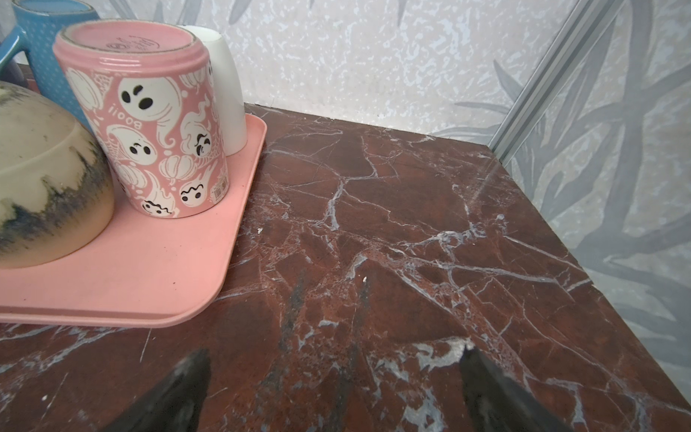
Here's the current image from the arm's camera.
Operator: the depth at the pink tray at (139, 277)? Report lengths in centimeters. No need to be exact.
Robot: About 17 centimeters from the camera.
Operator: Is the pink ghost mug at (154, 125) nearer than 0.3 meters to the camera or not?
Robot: yep
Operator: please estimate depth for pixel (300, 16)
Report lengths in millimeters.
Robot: Around 353 millimeters.
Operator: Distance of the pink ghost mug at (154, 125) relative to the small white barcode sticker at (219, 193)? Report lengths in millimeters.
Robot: ~79 millimeters
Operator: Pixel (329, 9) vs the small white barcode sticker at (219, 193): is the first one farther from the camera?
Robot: yep
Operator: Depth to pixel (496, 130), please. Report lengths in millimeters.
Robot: 470 millimeters or so.
